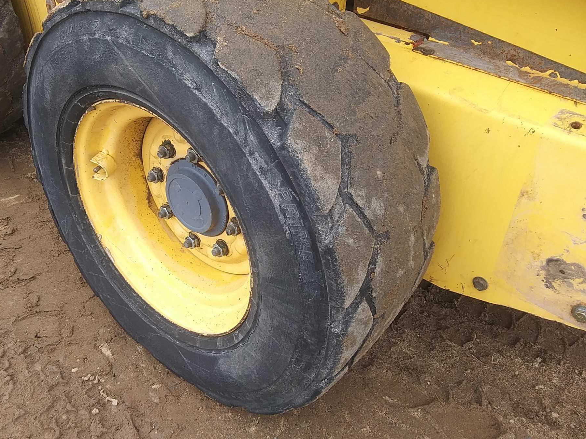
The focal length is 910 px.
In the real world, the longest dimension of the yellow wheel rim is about 0.5 m.
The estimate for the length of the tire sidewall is 0.7 m.
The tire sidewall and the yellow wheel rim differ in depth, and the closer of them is the tire sidewall.
